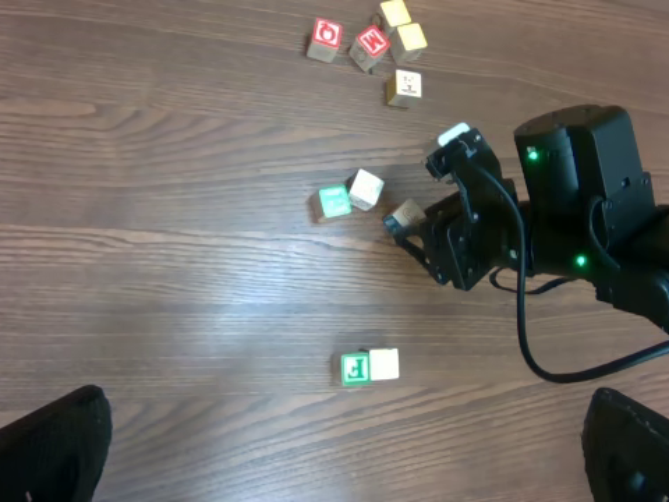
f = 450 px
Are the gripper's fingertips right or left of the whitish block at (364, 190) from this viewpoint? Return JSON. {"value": "left"}
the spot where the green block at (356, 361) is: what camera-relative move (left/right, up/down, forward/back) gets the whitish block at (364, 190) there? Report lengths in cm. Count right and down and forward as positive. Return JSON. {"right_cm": -1.0, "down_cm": 17.2, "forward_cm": -2.8}
